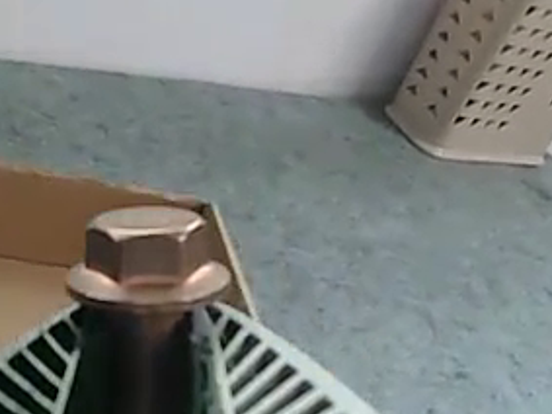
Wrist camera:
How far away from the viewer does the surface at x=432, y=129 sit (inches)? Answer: 27.8 in.
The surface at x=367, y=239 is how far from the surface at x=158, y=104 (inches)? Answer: 6.2 in.
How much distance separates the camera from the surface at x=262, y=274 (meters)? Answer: 0.467 m.
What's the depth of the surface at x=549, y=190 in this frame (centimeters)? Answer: 74.9 cm.
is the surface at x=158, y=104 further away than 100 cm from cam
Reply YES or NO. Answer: NO.
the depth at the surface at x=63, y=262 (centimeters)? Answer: 39.6 cm.
